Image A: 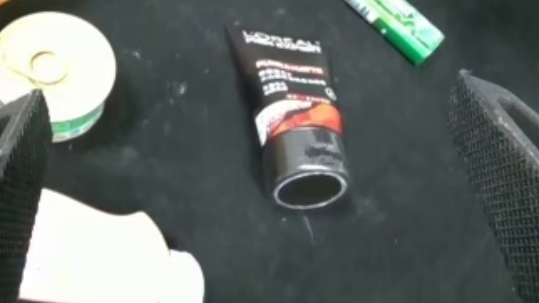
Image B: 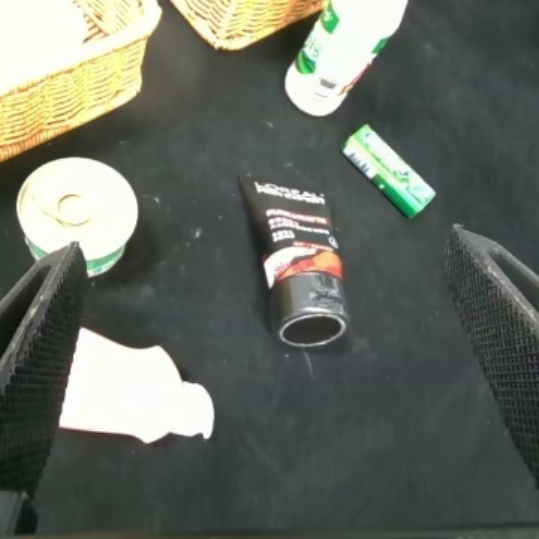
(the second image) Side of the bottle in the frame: right.
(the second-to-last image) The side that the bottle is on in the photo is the left.
